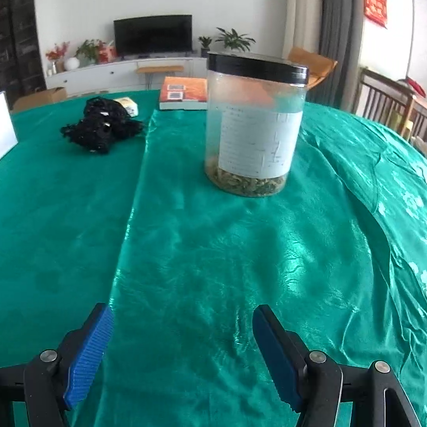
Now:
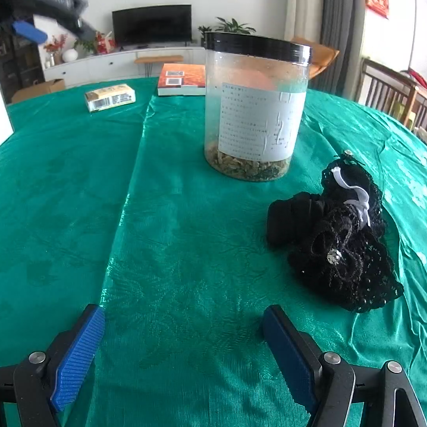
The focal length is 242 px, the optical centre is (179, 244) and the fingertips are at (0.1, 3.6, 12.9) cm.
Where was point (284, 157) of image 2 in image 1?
[281, 174]
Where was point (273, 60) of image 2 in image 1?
[271, 82]
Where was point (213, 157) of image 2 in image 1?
[213, 173]
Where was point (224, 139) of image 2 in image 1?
[224, 157]
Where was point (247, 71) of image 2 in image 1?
[247, 92]
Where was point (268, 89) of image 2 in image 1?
[266, 110]
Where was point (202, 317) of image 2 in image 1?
[204, 325]
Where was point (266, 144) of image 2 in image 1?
[264, 161]
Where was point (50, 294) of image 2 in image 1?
[59, 302]
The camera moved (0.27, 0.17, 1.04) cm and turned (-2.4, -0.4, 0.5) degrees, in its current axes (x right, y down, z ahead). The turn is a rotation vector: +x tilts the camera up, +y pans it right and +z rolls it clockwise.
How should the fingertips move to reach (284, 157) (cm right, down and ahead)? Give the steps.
Same point in image 1: (281, 174)
Lens distortion: too large to triangulate
Depth by eye ≈ 17.2 cm
Right of the camera ≈ 8.4 cm
Down from the camera ≈ -6.9 cm
From the fingertips = (right, down, depth) − fingertips = (8.4, -6.9, 17.2) − (0.1, 3.6, 12.9) = (8.3, -10.5, 4.3) cm
Between the fingers? no
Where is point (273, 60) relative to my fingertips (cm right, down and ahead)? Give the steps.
Same point in image 1: (271, 82)
Lens distortion: too large to triangulate
Depth by eye ≈ 11.0 cm
Right of the camera ≈ 5.8 cm
Down from the camera ≈ -11.4 cm
From the fingertips = (right, down, depth) − fingertips = (5.8, -11.4, 11.0) − (0.1, 3.6, 12.9) = (5.7, -15.0, -1.9) cm
Between the fingers? no
